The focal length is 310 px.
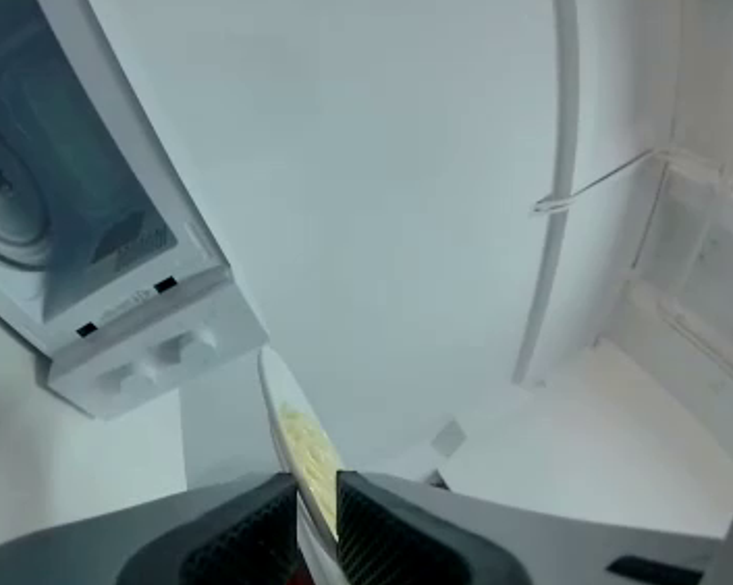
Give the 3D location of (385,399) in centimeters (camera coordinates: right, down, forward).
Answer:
(9.0, 47.6, 136.5)

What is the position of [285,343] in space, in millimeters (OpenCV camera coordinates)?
(-245, 155, 927)

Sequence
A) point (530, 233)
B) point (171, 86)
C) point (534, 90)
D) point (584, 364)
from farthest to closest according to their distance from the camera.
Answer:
point (584, 364)
point (530, 233)
point (534, 90)
point (171, 86)

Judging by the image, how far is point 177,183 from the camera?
0.241 meters

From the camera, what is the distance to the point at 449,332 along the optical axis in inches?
51.71

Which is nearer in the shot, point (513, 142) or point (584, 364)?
point (513, 142)

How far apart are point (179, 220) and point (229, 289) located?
3.24 inches

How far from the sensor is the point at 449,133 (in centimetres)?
81.1

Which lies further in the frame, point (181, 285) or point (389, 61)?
point (389, 61)

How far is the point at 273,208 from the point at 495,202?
732mm

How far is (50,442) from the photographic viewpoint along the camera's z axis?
213 millimetres

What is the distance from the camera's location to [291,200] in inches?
27.84

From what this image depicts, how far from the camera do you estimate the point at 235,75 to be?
51.6cm

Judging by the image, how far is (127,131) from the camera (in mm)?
197

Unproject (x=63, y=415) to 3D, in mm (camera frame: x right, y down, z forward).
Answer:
(-348, 140, 249)

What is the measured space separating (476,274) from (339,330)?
564 mm

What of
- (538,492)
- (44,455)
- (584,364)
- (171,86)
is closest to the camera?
(44,455)

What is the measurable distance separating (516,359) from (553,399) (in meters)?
0.564

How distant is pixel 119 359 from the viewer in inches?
10.55

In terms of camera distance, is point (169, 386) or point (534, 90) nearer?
point (169, 386)

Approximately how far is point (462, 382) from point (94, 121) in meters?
1.742

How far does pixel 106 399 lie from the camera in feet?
0.924

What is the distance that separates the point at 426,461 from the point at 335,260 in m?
1.596
